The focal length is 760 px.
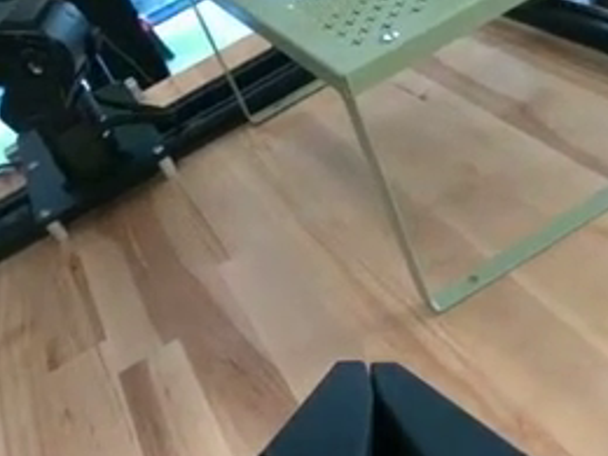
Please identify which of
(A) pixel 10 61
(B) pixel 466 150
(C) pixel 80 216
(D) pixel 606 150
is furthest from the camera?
(C) pixel 80 216

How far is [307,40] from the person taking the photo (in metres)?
0.369

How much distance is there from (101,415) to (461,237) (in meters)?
0.240

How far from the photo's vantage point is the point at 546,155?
488 millimetres

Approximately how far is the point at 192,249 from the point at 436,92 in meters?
0.224

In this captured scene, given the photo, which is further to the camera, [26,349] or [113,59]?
[113,59]

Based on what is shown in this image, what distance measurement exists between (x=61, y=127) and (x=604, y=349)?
452 millimetres

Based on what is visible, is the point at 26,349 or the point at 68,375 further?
the point at 26,349

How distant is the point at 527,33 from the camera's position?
617 millimetres

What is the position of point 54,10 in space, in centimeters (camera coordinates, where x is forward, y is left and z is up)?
(60.1, 19.5, 17.0)

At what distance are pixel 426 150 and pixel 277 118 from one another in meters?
0.167

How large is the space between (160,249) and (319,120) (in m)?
0.172

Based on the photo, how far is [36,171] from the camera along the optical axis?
0.688 metres

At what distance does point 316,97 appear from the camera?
664mm

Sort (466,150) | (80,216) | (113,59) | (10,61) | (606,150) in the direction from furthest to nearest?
1. (113,59)
2. (80,216)
3. (10,61)
4. (466,150)
5. (606,150)

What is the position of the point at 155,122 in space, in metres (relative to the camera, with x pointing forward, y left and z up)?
(0.687, 0.133, 0.094)

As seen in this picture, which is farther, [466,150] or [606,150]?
[466,150]

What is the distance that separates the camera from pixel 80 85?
61.7 centimetres

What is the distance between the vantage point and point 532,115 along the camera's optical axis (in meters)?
0.525

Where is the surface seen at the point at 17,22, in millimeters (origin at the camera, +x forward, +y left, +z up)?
(568, 213, 152)

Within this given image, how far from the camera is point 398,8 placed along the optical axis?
36.0 cm

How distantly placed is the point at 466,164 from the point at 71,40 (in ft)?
1.035

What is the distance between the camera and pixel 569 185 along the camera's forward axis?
456mm
